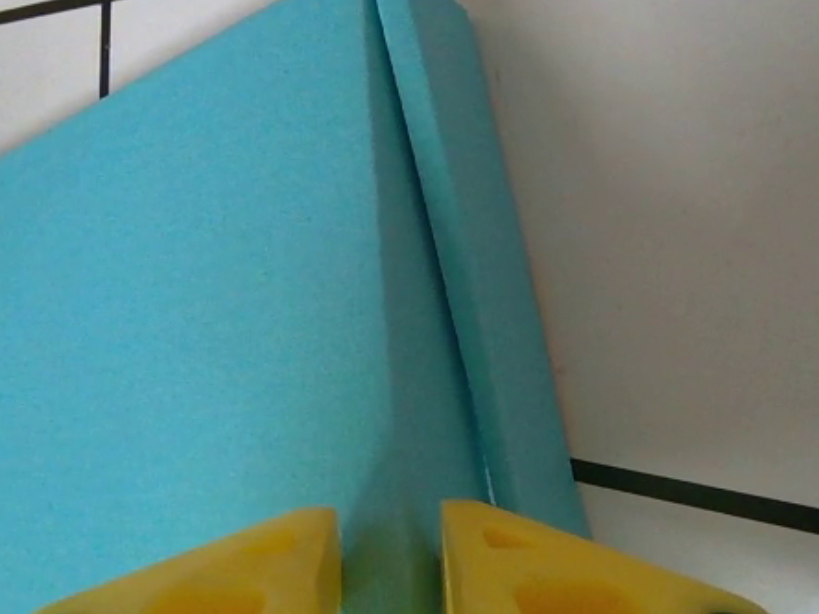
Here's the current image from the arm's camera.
Query: How big is the sideways gap from the hand to the paper box located at column 150, row 378, and which way?
Result: left 4.1 centimeters
Query: Depth of the paper box located at column 150, row 378 from the viewer?
Result: ~12.7 centimeters
